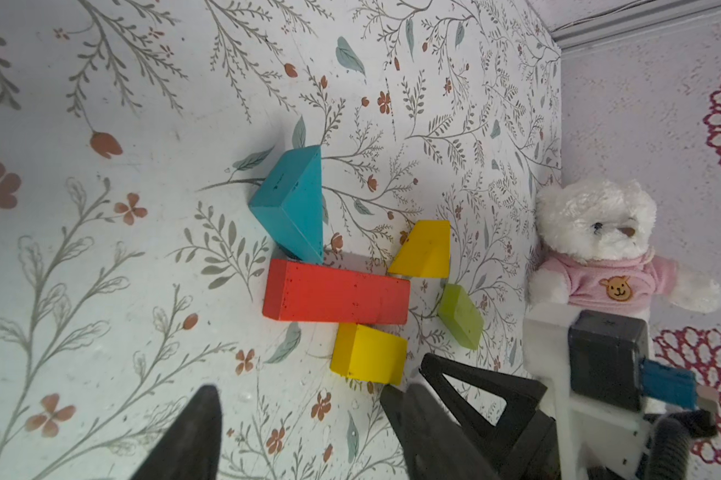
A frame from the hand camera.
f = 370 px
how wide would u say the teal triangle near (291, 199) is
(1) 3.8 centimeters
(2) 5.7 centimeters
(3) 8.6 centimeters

1

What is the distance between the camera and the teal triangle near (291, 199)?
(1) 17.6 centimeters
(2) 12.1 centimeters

1

